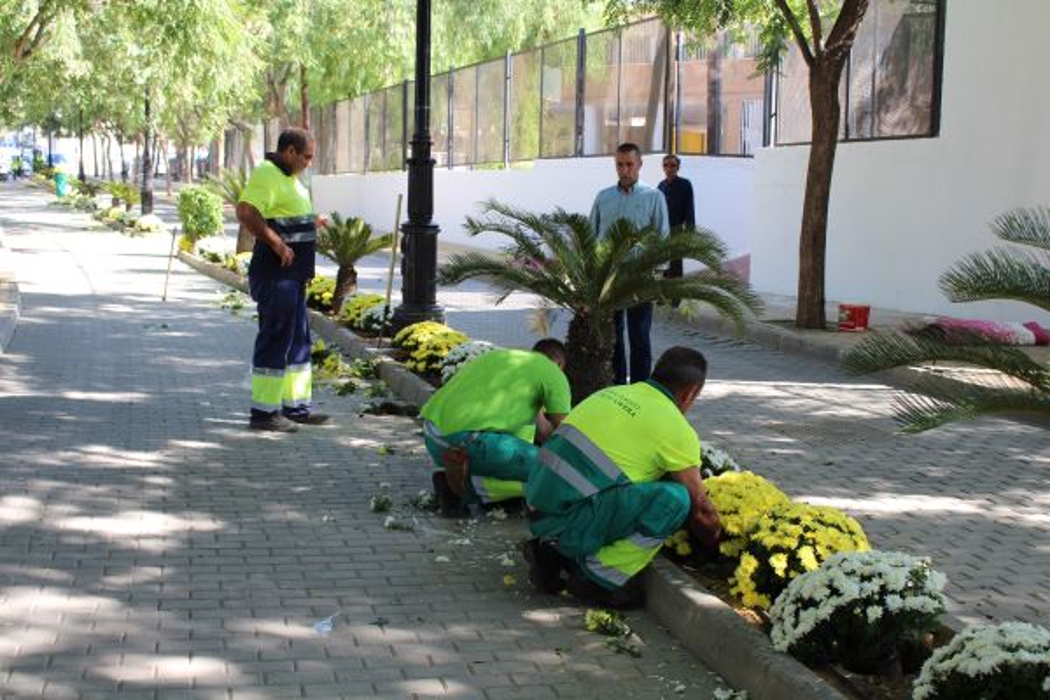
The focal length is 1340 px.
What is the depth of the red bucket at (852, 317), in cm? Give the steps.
Opposite edges: (838, 317), (869, 317)
Real span ≈ 33.8 cm
Span in the image = 869 - 838 = 31 px
Depth = focal length · real span / span in the image = 1340 · 33.8 / 31 = 1461.0 cm
